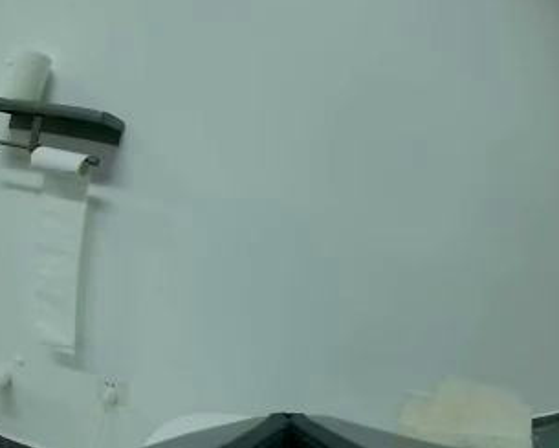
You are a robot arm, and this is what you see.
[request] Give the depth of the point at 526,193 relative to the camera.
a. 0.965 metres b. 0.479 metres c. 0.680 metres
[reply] c.
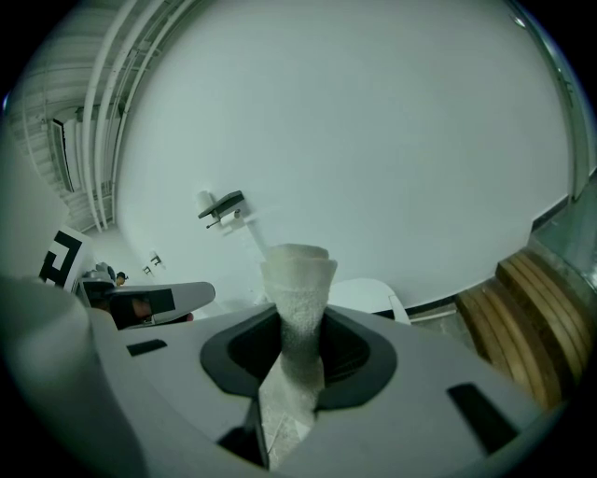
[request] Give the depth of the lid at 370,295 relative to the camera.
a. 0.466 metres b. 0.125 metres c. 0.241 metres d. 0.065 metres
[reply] a.
